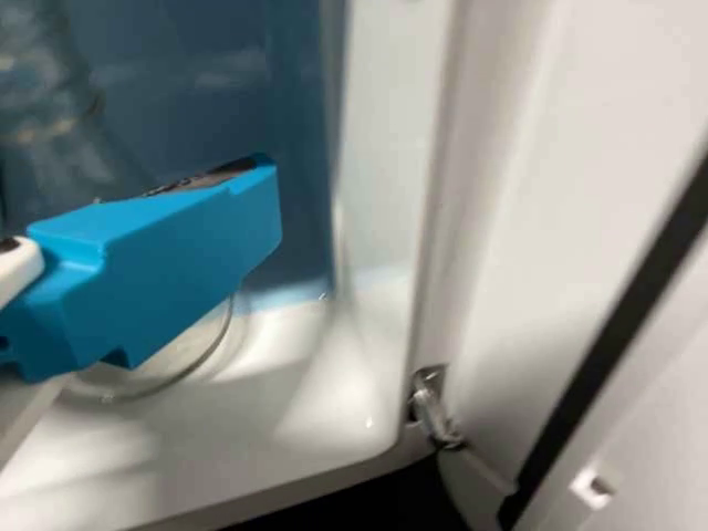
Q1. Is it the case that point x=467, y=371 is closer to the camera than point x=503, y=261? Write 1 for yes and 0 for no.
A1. 0

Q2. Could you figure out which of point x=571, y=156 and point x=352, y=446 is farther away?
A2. Point x=352, y=446

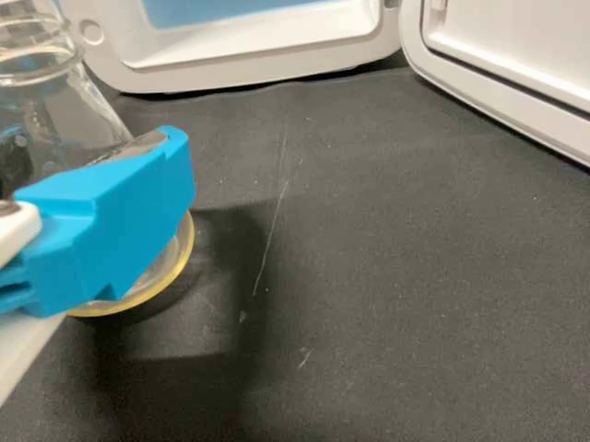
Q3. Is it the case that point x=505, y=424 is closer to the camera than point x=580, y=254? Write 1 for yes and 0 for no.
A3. 1

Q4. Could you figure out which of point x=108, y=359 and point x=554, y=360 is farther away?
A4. Point x=108, y=359

